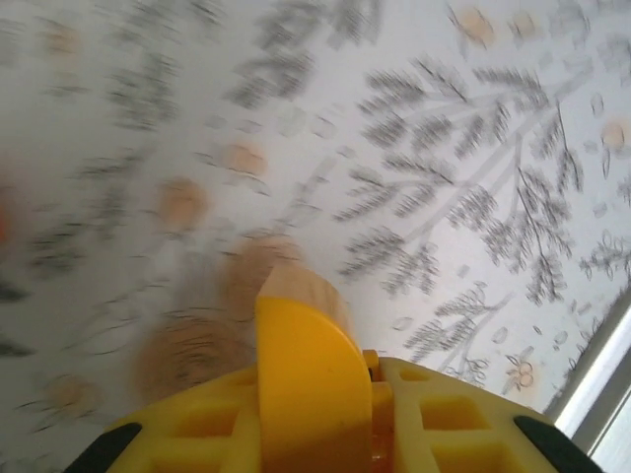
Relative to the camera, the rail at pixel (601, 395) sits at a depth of 0.140 meters.
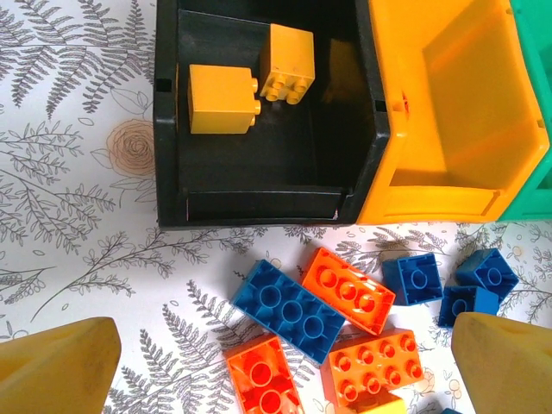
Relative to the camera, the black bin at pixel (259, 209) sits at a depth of 0.192 meters.
